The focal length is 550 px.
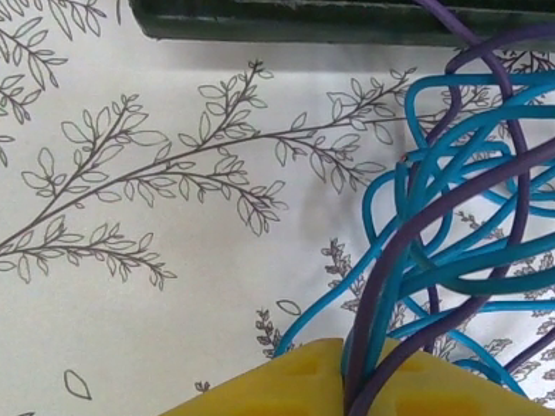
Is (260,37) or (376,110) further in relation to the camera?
(376,110)

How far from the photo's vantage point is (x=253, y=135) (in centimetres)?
11.4

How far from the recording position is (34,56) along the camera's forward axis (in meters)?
0.11

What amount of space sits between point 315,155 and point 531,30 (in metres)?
0.05

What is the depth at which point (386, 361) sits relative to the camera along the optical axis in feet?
0.24

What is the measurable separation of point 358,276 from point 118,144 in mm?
55

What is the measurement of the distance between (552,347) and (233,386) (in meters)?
0.07

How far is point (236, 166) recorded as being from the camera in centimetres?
11.4

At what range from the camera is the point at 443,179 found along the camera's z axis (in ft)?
0.31

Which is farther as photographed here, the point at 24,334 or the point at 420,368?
the point at 24,334

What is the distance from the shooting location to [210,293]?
0.373ft

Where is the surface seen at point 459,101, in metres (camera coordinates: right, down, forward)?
(0.039, -0.023, 0.114)

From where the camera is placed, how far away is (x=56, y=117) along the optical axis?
4.47 inches

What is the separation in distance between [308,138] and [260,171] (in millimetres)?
12

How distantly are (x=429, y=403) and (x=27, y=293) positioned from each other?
0.08m

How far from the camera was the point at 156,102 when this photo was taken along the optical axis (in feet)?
0.37

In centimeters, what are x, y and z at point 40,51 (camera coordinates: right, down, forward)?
(-4.7, -3.1, 11.3)

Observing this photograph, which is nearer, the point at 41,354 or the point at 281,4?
the point at 281,4

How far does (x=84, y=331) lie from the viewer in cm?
11.3

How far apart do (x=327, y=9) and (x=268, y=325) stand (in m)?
0.06

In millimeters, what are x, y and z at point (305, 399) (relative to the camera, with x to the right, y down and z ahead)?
(4, 25, 74)
